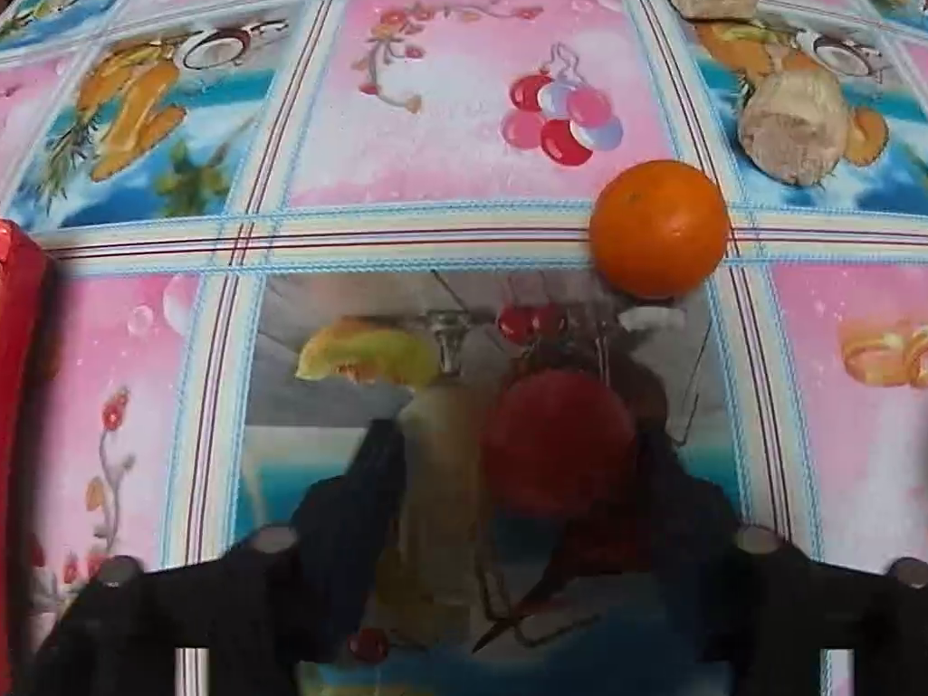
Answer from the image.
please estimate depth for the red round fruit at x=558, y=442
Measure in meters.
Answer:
0.100 m.
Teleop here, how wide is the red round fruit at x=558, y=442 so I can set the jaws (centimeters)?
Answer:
2.9 cm.
